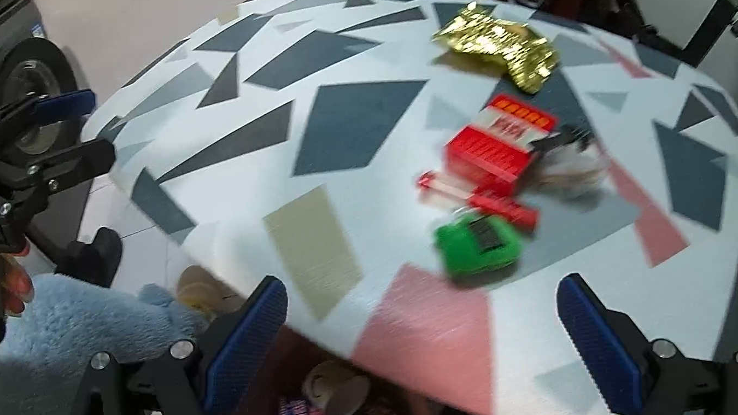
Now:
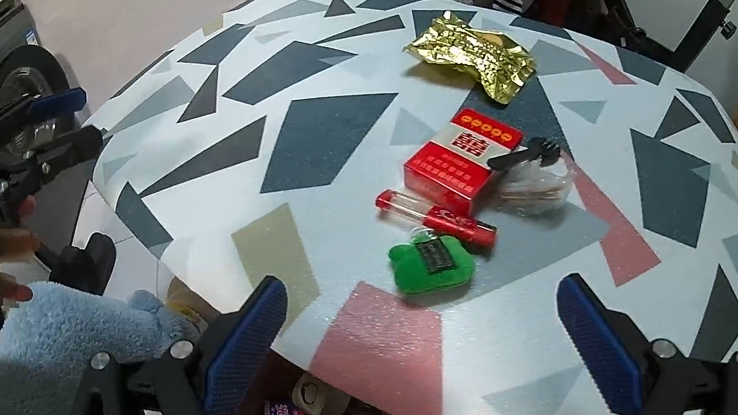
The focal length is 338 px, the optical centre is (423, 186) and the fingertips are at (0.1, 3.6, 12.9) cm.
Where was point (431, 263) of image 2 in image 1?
[479, 242]
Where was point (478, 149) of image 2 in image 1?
[516, 133]
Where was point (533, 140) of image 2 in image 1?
[564, 127]
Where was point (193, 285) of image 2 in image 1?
[220, 271]
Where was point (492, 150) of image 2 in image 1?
[530, 134]
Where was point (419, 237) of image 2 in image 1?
[465, 218]
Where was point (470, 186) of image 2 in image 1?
[511, 168]
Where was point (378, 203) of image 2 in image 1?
[419, 185]
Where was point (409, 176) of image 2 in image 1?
[450, 159]
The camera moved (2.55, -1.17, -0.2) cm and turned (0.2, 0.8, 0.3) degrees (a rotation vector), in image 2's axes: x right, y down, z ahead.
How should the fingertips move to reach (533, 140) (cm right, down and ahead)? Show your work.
Same point in image 1: (564, 127)
Lens distortion: too large to triangulate
Depth: about 28.4 cm
Right of the camera: about 9.7 cm
Down from the camera: about -4.0 cm
From the fingertips = (right, down, depth) - fingertips = (9.7, -4.0, 28.4) - (0.1, 3.6, 12.9) = (9.6, -7.6, 15.5) cm
If I closed now, would that point be between the fingertips? no
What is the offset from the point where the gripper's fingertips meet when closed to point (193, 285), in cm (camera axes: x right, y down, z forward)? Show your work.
Same point in image 1: (220, 271)
Lens distortion: too large to triangulate
Depth: about 19.9 cm
Right of the camera: about -17.0 cm
Down from the camera: about 7.3 cm
From the fingertips = (right, down, depth) - fingertips = (-17.0, 7.3, 19.9) - (0.1, 3.6, 12.9) = (-17.1, 3.7, 7.0) cm
If I closed now, would that point be between the fingertips? no
